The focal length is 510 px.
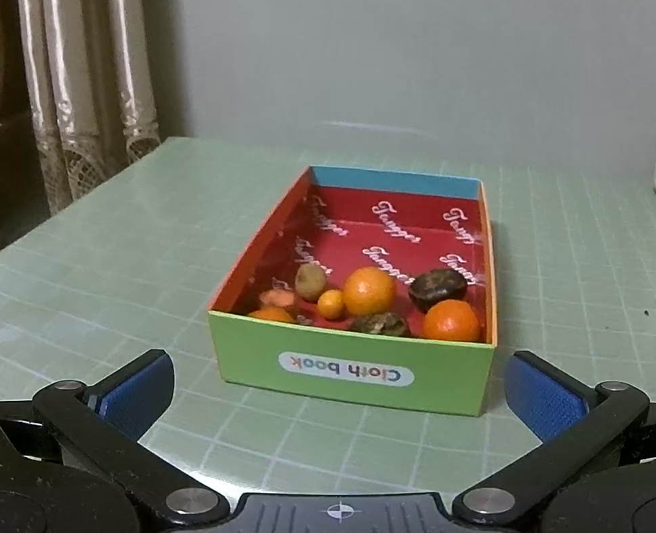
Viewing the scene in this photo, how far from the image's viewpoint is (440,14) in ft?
1.905

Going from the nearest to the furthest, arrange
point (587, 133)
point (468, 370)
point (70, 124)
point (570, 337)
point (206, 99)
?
point (468, 370) → point (570, 337) → point (587, 133) → point (70, 124) → point (206, 99)

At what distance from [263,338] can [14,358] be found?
0.198 metres

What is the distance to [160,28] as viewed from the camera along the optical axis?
2.358ft

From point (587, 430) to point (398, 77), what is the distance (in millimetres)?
634

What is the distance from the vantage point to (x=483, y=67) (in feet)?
1.956

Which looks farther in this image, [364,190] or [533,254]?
[364,190]

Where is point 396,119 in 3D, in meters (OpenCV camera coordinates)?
(0.094, -0.202, 0.674)

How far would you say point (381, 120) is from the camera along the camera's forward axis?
0.682m

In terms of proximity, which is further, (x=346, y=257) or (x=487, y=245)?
(x=346, y=257)

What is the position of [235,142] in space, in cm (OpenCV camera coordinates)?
(-14.7, -19.5, 77.7)

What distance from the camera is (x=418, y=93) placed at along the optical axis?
0.645 metres

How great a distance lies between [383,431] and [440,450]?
34mm

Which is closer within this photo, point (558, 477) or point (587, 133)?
point (558, 477)

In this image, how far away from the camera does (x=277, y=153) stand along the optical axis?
2.165 feet

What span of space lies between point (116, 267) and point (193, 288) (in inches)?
3.38

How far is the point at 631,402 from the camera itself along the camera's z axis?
8.5 cm

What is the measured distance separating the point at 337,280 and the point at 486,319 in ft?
0.448

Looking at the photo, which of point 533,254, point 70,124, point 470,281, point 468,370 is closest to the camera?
point 468,370

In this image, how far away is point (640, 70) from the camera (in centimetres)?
52.0

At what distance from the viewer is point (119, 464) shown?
0.230ft

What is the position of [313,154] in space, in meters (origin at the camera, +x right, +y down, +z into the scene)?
(-0.020, -0.147, 0.653)

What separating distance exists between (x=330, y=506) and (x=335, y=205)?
423 millimetres
